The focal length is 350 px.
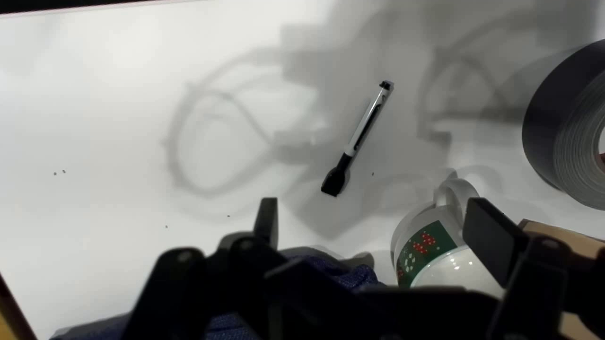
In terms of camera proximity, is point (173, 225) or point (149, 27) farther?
point (173, 225)

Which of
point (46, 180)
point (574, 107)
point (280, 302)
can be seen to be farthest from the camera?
point (46, 180)

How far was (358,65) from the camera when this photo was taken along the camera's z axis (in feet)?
1.01

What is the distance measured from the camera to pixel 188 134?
338 millimetres

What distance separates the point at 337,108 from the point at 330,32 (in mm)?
67

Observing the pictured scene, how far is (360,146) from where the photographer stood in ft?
1.10

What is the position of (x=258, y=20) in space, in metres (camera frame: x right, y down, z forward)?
(-0.038, -0.127, 0.295)

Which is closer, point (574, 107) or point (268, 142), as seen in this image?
point (574, 107)

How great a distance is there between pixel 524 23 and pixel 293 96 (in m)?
0.20

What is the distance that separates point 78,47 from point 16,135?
117 mm

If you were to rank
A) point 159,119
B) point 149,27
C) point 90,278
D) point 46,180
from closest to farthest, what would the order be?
point 149,27
point 159,119
point 46,180
point 90,278

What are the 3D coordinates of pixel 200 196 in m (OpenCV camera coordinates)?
(-0.107, 0.028, 0.366)

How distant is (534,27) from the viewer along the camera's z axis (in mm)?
293

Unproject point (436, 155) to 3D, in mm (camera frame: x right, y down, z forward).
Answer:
(133, -14, 342)

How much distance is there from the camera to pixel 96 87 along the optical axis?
0.32 m

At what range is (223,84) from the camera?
1.042 feet

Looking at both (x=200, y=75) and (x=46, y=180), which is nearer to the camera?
(x=200, y=75)

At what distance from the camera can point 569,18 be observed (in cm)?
28.9

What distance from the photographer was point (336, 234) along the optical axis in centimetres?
38.2

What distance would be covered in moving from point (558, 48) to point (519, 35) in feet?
0.12

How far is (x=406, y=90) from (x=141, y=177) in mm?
276

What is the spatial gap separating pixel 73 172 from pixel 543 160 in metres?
0.45

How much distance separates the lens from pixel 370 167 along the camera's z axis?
0.35 m
